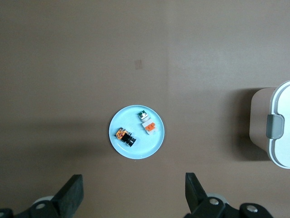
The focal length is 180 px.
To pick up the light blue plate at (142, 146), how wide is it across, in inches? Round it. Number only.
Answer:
7
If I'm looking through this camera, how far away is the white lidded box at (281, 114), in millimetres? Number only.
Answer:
442
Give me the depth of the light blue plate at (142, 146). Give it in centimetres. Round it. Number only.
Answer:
60
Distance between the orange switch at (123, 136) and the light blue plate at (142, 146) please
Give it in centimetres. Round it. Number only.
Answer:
8
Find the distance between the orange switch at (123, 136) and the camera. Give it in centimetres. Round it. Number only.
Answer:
58
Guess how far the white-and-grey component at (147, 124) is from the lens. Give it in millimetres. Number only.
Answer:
569
